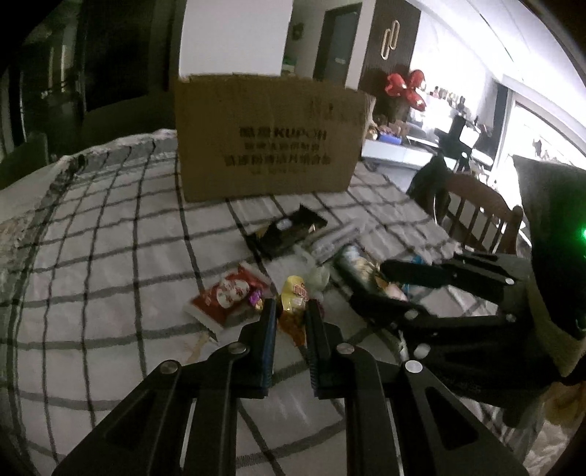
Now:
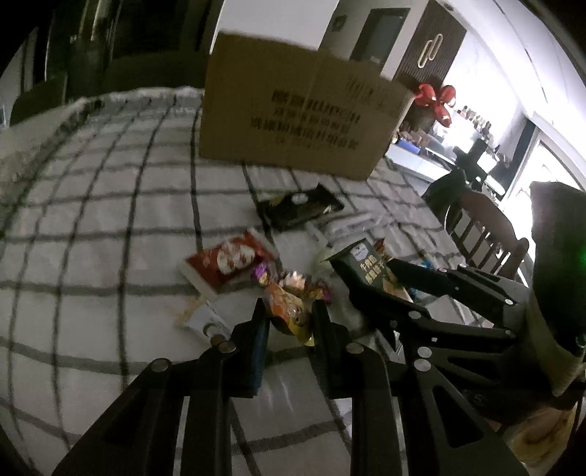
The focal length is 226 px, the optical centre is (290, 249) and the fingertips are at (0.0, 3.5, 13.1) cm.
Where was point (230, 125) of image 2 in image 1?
[207, 168]
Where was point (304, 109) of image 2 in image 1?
[272, 138]
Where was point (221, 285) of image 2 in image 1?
[224, 318]
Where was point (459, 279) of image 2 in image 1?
[455, 267]
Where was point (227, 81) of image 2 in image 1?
[195, 128]
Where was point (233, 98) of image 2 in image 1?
[203, 142]
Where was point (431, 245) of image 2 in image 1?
[420, 238]
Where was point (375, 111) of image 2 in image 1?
[339, 124]
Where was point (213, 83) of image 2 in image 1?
[183, 132]
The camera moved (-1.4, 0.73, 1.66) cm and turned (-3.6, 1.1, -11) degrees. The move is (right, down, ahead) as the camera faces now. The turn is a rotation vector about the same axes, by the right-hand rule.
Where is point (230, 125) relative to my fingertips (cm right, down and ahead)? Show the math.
In image 1: (207, 168)
Lens distortion: too large to triangulate
Estimated depth ≈ 20.4 cm
Right of the camera ≈ -6.3 cm
Down from the camera ≈ -12.9 cm
Offset = (right, down, depth) - fingertips = (-6.3, -12.9, 20.4) - (0.0, 3.5, 13.1) = (-6.3, -16.4, 7.3) cm
Would closing now pinch that exact spot? no
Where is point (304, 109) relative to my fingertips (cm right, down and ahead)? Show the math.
In image 1: (272, 138)
Lens distortion: too large to triangulate
Estimated depth ≈ 20.2 cm
Right of the camera ≈ 1.5 cm
Down from the camera ≈ -14.5 cm
Offset = (right, down, depth) - fingertips = (1.5, -14.5, 20.2) - (0.0, 3.5, 13.1) = (1.5, -18.0, 7.1) cm
Would closing now pinch that exact spot? no
